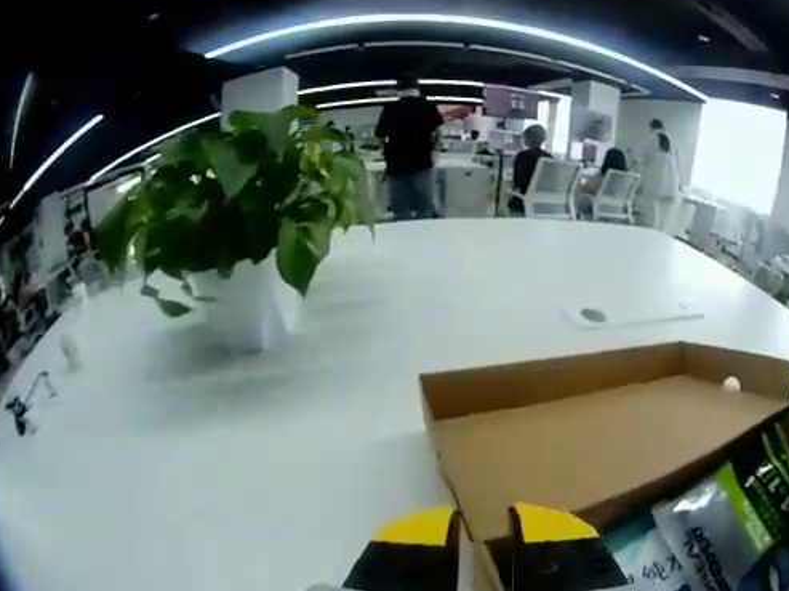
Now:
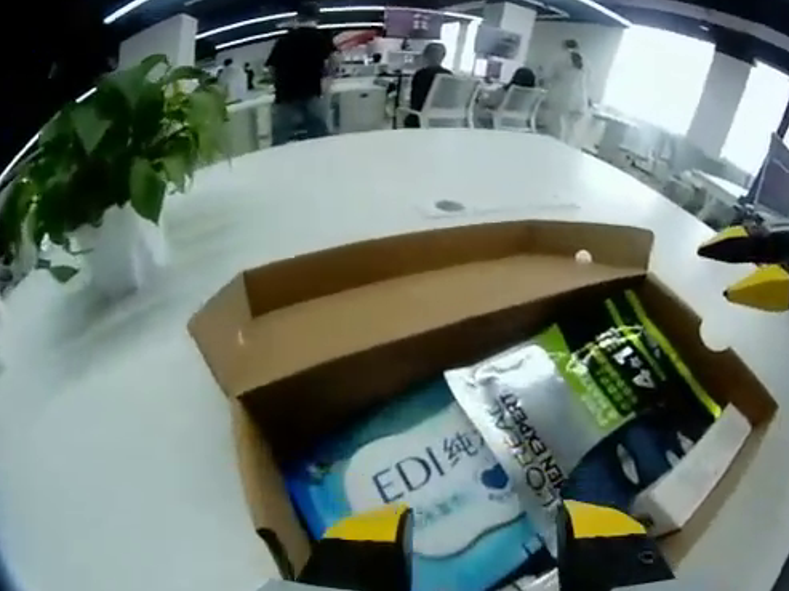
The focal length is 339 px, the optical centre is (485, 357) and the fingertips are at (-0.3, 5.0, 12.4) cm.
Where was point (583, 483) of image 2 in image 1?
out of view
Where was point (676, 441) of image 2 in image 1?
out of view
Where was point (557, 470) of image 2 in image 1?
[727, 587]
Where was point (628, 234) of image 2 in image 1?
[772, 365]
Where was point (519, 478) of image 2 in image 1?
out of view
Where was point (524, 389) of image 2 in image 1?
[707, 522]
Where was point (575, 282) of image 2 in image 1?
[742, 423]
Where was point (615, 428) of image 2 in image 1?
[767, 549]
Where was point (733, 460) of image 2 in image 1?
out of view
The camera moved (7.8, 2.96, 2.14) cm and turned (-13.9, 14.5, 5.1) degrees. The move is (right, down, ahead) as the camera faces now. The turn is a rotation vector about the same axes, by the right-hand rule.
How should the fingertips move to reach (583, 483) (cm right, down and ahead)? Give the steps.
Match in image 1: out of view, so can't triangulate
Estimated depth ≈ 16.4 cm
Right of the camera ≈ 5.1 cm
Down from the camera ≈ 6.6 cm
From the fingertips = (right, down, depth) - fingertips = (5.1, 6.6, 16.4) - (-0.3, 5.0, 12.4) = (5.4, 1.6, 4.0) cm
If I closed now, would that point be between the fingertips? no
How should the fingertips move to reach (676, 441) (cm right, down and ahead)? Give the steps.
Match in image 1: out of view, so can't triangulate
Estimated depth ≈ 18.7 cm
Right of the camera ≈ 12.1 cm
Down from the camera ≈ 5.3 cm
From the fingertips = (right, down, depth) - fingertips = (12.1, 5.3, 18.7) - (-0.3, 5.0, 12.4) = (12.4, 0.3, 6.3) cm
If I closed now, would that point be between the fingertips? no
